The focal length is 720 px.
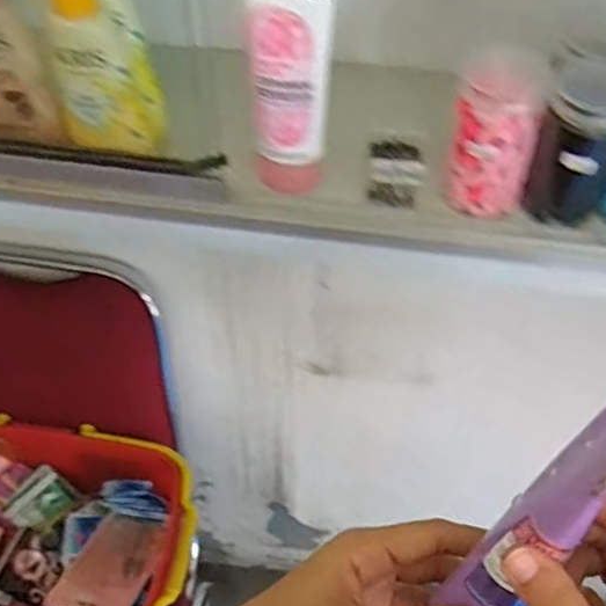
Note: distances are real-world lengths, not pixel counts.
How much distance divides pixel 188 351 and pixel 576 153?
0.657 m

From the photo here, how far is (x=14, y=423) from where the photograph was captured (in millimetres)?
979

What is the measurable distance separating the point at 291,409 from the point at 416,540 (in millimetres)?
764

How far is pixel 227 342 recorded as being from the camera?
0.986 meters

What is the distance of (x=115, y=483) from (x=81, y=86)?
623 millimetres

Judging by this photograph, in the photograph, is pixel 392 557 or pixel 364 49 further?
pixel 364 49

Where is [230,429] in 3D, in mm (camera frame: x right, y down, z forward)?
(-116, 206, 1149)

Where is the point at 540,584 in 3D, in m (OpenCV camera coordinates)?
(0.091, 0.107, 0.255)

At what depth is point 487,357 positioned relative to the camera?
938 millimetres

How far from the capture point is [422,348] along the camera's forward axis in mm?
915

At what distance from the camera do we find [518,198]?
50.8cm

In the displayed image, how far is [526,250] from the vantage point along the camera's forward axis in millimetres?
523

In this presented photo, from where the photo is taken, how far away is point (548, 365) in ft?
3.162

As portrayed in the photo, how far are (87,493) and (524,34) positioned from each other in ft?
2.513

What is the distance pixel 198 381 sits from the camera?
107.4cm

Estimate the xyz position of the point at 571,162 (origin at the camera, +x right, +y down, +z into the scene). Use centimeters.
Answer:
(17.0, -8.4, 47.5)

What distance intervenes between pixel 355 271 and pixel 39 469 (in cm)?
51.3

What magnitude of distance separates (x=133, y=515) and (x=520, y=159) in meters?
0.696

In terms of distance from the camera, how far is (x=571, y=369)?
3.238ft
